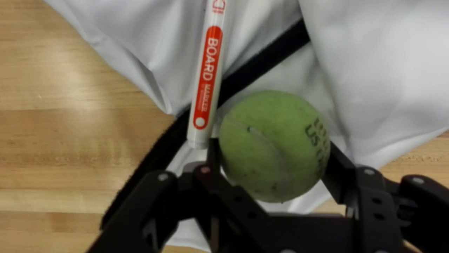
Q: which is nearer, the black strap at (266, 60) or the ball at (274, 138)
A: Comparing the black strap at (266, 60) and the ball at (274, 138), the smaller distance from the camera belongs to the ball.
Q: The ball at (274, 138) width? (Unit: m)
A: To fit around the ball at (274, 138), the fingers should spread 0.057 metres.
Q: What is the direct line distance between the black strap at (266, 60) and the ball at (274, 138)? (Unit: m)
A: In the real scene, the black strap at (266, 60) and the ball at (274, 138) are separated by 0.055 metres, point to point.
